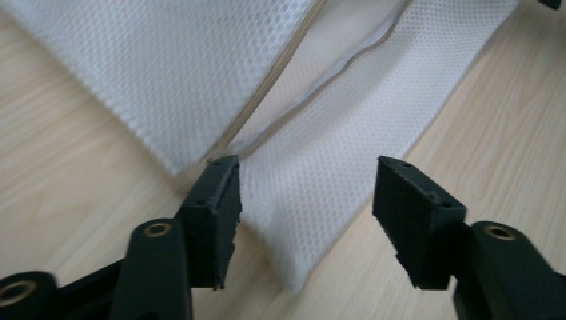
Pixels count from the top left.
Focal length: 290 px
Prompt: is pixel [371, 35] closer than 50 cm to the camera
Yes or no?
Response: yes

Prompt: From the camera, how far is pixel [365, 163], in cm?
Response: Estimated at 18.2 cm.

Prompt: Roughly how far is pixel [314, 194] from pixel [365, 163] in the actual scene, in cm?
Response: I'd say 4.0 cm.

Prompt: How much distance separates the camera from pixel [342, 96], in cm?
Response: I'd say 20.2 cm.

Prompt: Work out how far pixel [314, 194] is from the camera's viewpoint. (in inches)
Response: Roughly 6.6 in.

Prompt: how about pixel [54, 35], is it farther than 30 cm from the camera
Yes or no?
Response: no

